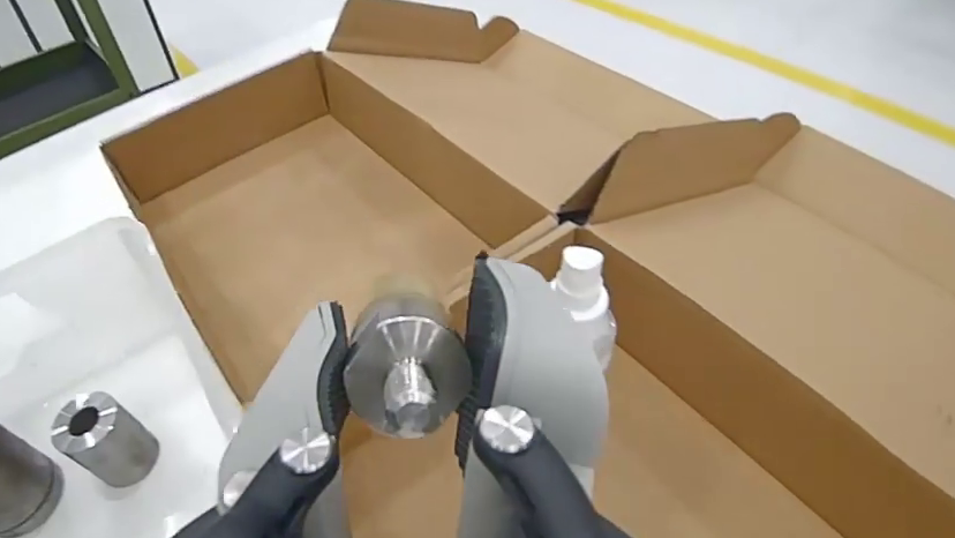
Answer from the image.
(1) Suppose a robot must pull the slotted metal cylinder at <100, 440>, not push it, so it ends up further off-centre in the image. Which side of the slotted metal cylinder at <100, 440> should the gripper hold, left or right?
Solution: Left.
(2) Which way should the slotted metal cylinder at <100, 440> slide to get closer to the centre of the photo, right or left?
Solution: Right.
